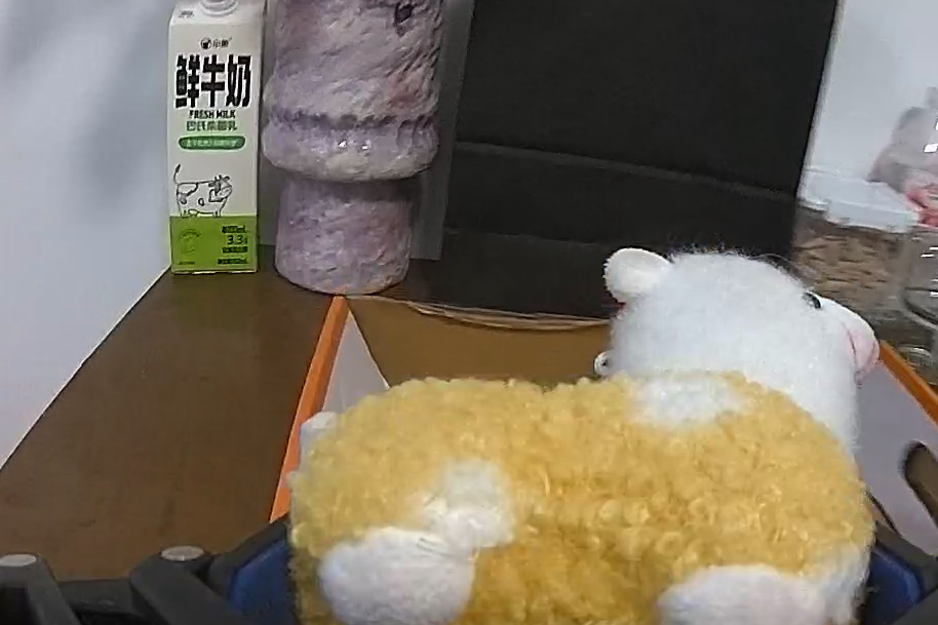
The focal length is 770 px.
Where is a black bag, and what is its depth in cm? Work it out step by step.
Pixel: (637, 85)
Opposite edges: (462, 78), (807, 145)
Size in the image = sqrt((807 - 462)^2 + (145 - 78)^2) = 351 px
True size: about 25.0 cm
Distance from the camera = focal length * true size / size in the image = 770 * 25.0 / 351 = 54.8 cm
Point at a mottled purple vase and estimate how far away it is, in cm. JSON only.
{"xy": [355, 125], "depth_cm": 49.6}
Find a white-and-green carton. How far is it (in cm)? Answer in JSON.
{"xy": [212, 125], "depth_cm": 51.3}
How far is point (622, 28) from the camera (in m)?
0.500
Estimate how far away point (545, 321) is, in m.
0.431
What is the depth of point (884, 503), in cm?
41.8
